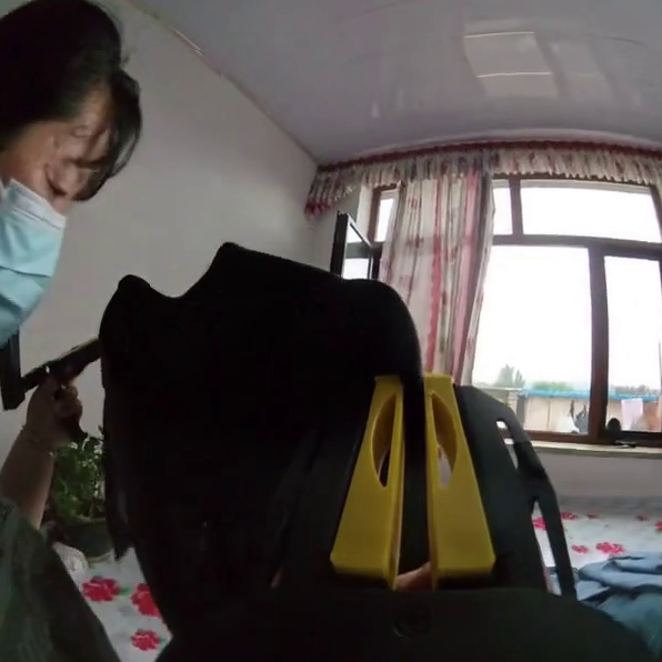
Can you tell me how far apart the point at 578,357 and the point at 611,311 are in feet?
1.61

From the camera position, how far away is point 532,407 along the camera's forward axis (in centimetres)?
212.6

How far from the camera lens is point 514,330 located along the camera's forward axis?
2256 mm

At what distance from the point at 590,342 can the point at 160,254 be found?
10.597ft

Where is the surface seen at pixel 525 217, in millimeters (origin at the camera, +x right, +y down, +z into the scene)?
(1646, -1068, 2308)

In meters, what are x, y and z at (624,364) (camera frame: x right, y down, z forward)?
(2.300, 0.185, 1.728)

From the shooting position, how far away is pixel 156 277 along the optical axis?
6.261ft

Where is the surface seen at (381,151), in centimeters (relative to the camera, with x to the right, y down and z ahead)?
(43.4, -183.2, 289.9)

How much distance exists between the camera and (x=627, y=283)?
5.848 ft

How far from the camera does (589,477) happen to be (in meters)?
1.61

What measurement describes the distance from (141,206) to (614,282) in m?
3.51

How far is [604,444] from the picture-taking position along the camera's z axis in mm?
1706

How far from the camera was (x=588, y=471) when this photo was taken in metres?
1.63

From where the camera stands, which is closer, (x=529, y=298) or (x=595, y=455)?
(x=595, y=455)

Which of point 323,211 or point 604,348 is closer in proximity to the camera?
point 604,348

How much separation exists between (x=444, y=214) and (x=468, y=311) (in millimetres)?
905

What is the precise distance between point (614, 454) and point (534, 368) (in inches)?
37.92

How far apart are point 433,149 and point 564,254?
1.55m

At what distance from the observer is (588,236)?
6.525ft

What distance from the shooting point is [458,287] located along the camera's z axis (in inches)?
95.15

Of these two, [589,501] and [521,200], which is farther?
[521,200]
